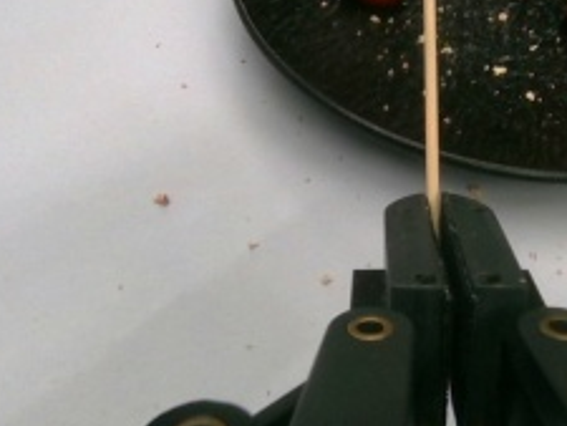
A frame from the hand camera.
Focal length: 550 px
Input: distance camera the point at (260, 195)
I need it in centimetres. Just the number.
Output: 17.4
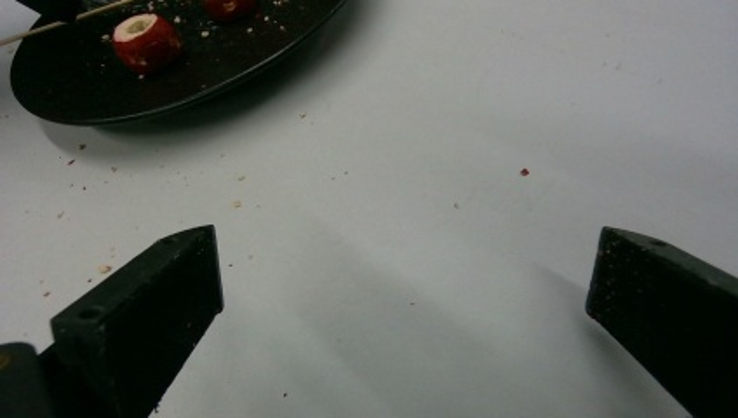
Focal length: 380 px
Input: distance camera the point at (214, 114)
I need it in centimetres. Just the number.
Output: 18.4
